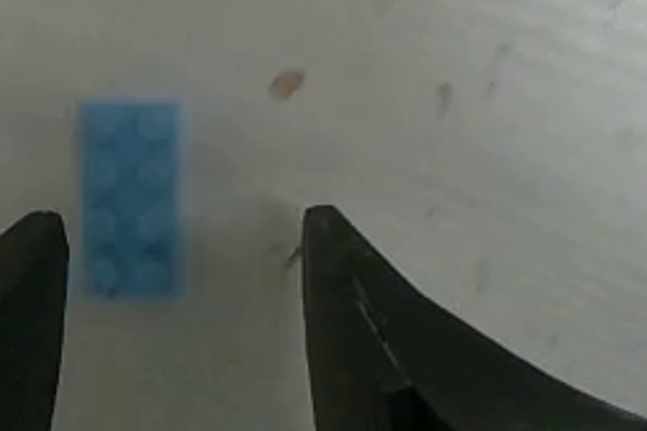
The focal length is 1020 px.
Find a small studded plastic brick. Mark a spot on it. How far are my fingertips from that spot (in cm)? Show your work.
Where the fingertips would meet: at (182, 231), depth ≈ 14.9 cm
Small studded plastic brick: at (129, 137), depth ≈ 16.5 cm
Ahead = object depth - fingertip depth = 16.5 - 14.9 = 1.6 cm
Right of the fingertips ≈ -0.9 cm
Down from the fingertips ≈ -1.3 cm
Straight-line distance = √(ahead² + right² + down²) = √(1.6² + (-0.9)² + (-1.3)²) = 2.2 cm
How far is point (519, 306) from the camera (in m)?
0.158
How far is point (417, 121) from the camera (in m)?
0.160
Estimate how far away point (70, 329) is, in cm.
16.6
